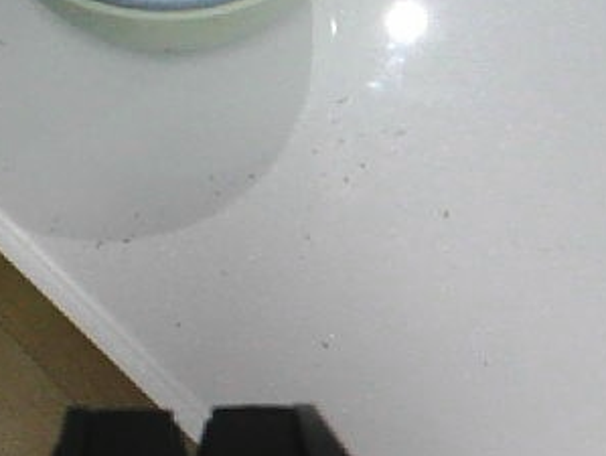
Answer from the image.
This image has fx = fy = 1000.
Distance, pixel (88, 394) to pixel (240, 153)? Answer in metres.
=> approximately 0.800 m
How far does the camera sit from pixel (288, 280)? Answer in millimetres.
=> approximately 330 mm
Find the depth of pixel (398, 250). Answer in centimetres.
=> approximately 33.8 cm
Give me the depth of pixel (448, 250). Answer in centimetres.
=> approximately 34.0 cm
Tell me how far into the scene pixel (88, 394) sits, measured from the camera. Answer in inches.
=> approximately 42.7 in
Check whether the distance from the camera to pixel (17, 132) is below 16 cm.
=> no
